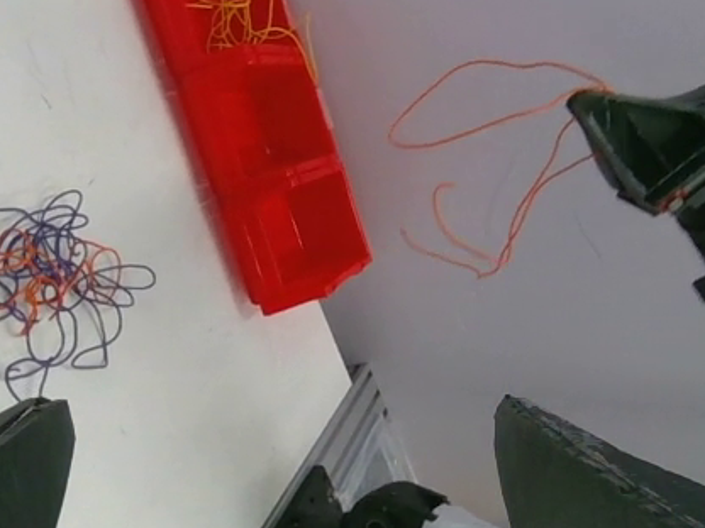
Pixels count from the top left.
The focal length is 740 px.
The distance from the camera to pixel (288, 383) is 774 mm.
The distance from the camera to pixel (4, 366) is 454 mm.
The distance from the camera to pixel (36, 166) is 527 mm.
The distance from the camera to pixel (31, 503) is 119 mm.
The distance from the camera to pixel (122, 210) is 602 mm.
The distance from the camera to pixel (466, 383) is 942 mm.
